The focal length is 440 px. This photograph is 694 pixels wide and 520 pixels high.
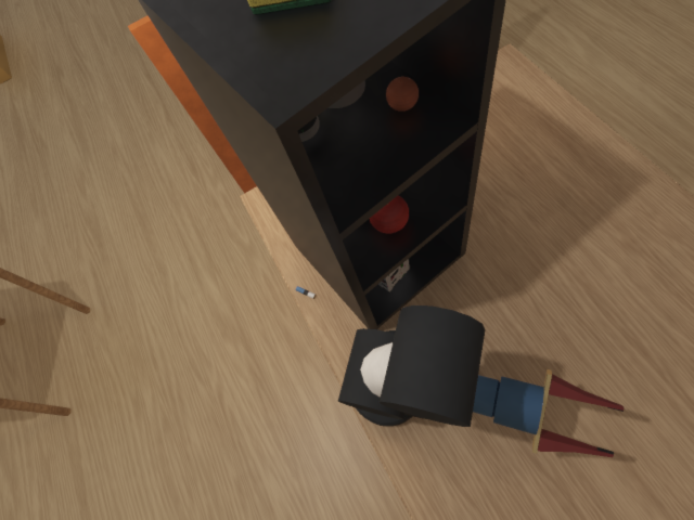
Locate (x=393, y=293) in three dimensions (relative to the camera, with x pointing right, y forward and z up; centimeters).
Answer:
(9.0, 85.2, -6.5)

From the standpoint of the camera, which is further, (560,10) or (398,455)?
(560,10)

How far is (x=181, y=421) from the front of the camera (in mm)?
1464

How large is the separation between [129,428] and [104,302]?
1.683 ft

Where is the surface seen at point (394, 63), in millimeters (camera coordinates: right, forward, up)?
(64, 587, 265)

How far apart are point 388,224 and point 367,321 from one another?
199 mm

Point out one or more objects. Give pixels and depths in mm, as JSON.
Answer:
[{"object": "ball", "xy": [402, 93], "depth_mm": 518}]

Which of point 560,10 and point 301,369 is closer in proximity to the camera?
point 301,369

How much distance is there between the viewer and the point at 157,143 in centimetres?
203.0

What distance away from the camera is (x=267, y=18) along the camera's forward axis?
1.237ft

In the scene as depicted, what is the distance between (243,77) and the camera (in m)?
0.351

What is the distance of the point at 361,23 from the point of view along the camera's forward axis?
0.354 m

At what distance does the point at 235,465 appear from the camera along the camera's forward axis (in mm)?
1376

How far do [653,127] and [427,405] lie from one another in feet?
5.579

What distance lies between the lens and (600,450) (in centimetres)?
57.8

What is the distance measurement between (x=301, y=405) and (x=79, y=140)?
1729mm

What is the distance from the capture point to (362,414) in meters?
0.751

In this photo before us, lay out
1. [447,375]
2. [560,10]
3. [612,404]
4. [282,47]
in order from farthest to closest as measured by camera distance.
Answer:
1. [560,10]
2. [612,404]
3. [447,375]
4. [282,47]
